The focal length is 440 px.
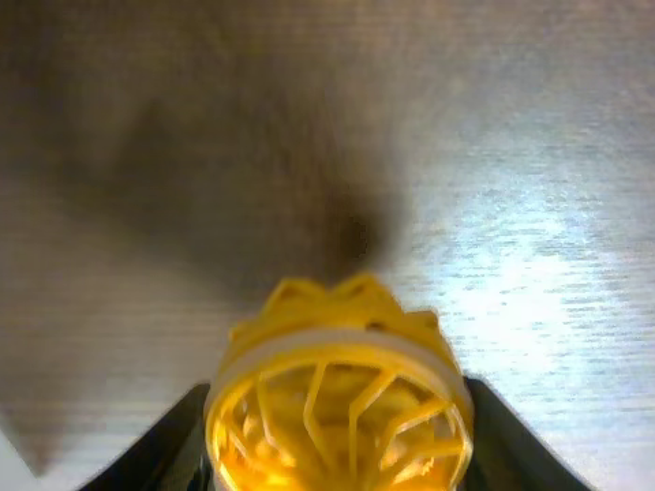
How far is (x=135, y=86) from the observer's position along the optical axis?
0.296 feet

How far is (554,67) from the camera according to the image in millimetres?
90

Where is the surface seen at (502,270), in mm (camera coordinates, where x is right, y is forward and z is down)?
(47, 118, 7)

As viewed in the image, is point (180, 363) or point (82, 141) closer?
point (82, 141)

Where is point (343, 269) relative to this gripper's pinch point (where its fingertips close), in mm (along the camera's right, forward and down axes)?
(6, 22, -28)

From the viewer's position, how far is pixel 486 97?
9.3 centimetres

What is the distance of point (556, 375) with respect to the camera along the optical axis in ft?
0.464

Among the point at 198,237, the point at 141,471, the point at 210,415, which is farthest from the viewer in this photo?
the point at 198,237

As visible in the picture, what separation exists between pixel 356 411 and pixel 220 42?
0.075m

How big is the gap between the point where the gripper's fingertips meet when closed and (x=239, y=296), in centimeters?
4.1

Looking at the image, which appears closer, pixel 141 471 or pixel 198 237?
pixel 141 471

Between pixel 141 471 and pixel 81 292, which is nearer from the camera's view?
pixel 141 471

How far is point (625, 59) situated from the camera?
0.292 feet

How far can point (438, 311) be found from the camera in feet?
0.412

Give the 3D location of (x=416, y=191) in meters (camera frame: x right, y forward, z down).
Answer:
(0.021, 0.105, -0.013)

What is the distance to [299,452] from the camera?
8.2cm

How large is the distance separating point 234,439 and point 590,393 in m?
0.124

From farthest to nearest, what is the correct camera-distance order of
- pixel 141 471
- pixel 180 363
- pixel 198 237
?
pixel 180 363 > pixel 198 237 > pixel 141 471

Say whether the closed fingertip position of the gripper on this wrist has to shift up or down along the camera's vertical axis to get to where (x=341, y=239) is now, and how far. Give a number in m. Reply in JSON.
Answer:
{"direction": "up", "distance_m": 0.036}

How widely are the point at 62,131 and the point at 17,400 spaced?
0.340 feet

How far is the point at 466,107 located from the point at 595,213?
45mm

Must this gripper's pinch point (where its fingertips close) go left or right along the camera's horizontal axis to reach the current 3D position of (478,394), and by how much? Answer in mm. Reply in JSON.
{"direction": "right", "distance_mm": 30}

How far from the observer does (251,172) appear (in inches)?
4.00

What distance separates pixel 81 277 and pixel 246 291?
45mm

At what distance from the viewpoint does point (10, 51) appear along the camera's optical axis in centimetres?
8.6

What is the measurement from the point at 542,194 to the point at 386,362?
0.191ft

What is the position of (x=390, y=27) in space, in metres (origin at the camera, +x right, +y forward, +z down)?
(0.012, 0.085, -0.042)
